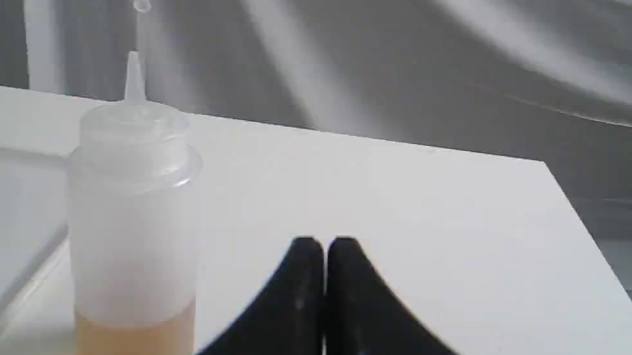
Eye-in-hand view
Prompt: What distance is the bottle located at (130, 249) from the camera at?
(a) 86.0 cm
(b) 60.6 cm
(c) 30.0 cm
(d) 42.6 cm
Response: c

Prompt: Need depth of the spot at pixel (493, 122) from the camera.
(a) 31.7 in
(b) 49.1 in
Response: b

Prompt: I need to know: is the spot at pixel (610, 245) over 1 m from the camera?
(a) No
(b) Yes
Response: b

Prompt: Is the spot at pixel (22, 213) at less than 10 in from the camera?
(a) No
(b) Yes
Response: a

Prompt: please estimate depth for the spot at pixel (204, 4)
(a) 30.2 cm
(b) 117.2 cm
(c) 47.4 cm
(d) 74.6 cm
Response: b

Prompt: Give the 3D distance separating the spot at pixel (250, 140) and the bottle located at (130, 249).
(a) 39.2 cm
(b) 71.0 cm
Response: a

